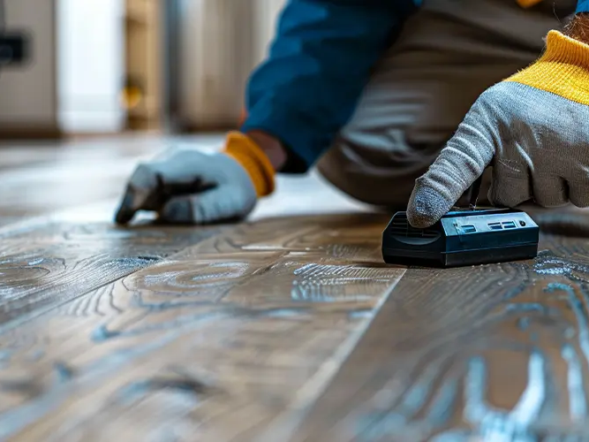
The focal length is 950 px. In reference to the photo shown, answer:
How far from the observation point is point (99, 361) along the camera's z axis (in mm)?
445

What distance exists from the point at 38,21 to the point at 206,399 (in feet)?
15.5

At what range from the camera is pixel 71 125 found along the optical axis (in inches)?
199

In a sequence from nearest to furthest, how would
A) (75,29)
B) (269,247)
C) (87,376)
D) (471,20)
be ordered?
(87,376), (269,247), (471,20), (75,29)

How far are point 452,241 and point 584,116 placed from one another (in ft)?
0.49

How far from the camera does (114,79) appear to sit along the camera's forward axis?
17.9ft

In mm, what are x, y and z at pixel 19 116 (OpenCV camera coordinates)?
(-1458, -557, 4942)

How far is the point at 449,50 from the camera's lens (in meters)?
1.23

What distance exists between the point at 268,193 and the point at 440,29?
31 centimetres

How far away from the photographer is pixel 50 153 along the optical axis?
140 inches

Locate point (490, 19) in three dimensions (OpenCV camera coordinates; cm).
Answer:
(24, -24, 118)

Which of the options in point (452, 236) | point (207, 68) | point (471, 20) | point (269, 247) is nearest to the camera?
point (452, 236)

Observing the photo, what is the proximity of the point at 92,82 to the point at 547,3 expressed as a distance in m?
4.38

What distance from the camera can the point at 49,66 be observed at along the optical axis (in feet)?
15.8

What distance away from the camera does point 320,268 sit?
758 millimetres

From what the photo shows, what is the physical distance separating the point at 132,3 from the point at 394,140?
5.56 m

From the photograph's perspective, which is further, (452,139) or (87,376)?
(452,139)

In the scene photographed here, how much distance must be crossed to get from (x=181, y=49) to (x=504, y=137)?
723 cm

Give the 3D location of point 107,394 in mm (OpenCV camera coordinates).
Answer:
(-78, 72, 391)

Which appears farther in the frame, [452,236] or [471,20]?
[471,20]

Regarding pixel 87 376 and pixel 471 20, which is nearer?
pixel 87 376

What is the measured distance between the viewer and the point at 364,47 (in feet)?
4.17

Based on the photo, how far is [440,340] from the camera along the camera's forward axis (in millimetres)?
505
